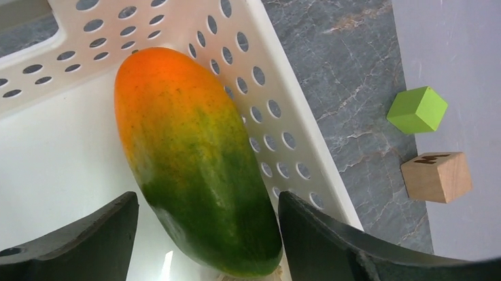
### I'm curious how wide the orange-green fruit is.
Approx. 0.054m

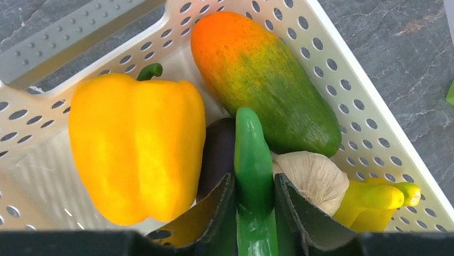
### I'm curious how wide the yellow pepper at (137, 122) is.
Approx. 0.067m

